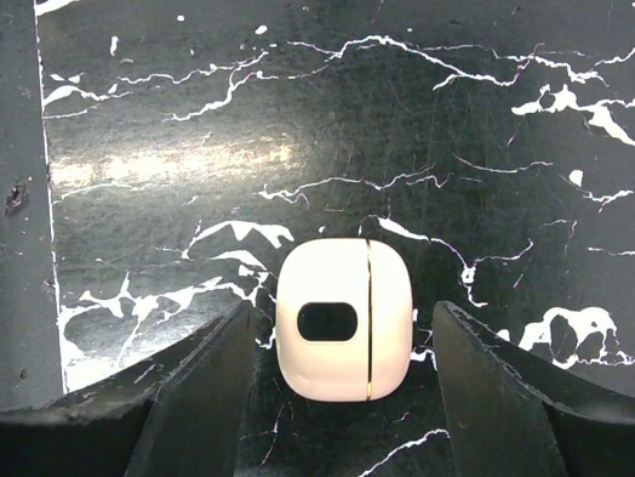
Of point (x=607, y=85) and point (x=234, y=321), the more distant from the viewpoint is point (x=607, y=85).
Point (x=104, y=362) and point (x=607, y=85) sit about 0.217 m from each other.
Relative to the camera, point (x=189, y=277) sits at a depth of 0.173 m.
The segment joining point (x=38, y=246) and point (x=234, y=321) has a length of 0.095 m.
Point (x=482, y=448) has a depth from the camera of 0.091 m.
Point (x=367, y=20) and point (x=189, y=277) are 0.118 m apart.
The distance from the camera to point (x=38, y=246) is 0.176 m.
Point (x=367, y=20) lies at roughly 0.182 m from the camera.
